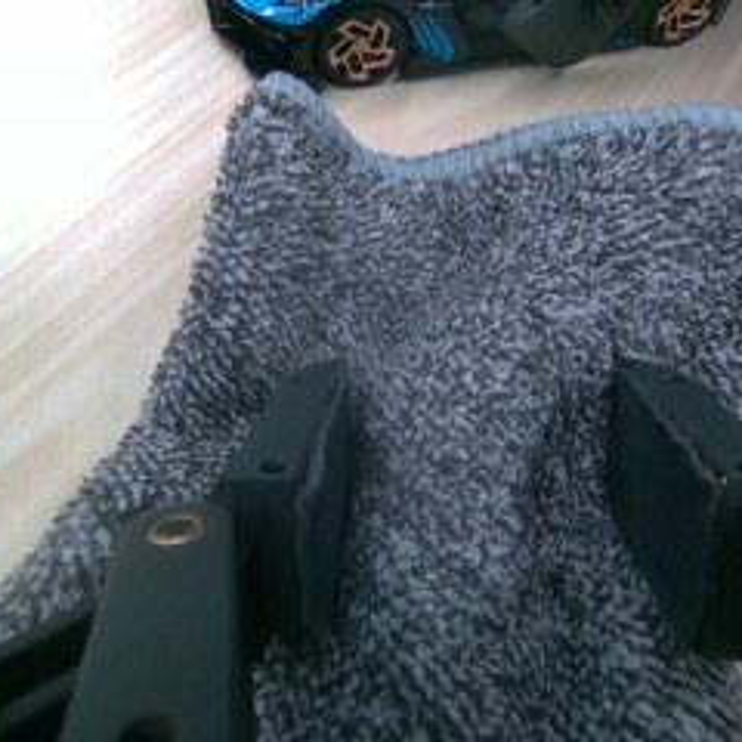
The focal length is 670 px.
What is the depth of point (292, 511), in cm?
7.0
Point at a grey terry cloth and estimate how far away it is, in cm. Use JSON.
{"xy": [650, 236], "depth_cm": 9.8}
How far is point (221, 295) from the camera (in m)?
0.10
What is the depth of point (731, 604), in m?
0.07
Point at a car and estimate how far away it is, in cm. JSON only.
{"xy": [341, 41], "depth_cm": 16.0}
